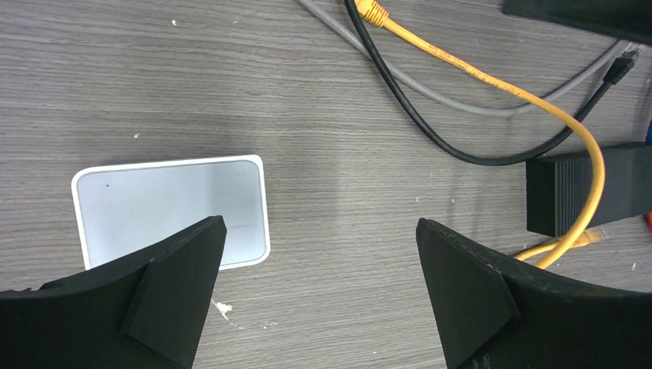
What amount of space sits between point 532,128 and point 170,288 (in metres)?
0.312

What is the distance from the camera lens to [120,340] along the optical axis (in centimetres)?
7.5

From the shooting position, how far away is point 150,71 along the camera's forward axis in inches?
7.91

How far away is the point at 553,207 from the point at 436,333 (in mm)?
147

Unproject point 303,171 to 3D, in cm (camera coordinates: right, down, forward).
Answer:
(-1.6, -0.9, 23.6)

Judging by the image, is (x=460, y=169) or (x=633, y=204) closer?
(x=460, y=169)

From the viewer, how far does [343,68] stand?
23.6cm

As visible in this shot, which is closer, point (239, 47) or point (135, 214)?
point (135, 214)

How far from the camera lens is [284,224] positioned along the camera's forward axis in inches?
9.32

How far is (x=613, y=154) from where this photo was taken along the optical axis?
29.1cm

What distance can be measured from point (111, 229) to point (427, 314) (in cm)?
24.4

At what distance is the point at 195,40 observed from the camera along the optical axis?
0.206 meters

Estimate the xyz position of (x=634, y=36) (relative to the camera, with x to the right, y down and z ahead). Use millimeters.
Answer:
(133, -64, 143)

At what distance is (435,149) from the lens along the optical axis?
0.266 metres

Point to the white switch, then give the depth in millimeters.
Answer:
[169,204], 192 millimeters

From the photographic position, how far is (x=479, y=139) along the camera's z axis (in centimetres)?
27.8

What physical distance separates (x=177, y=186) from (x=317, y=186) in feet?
0.307

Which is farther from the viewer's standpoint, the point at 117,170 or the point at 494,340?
the point at 117,170
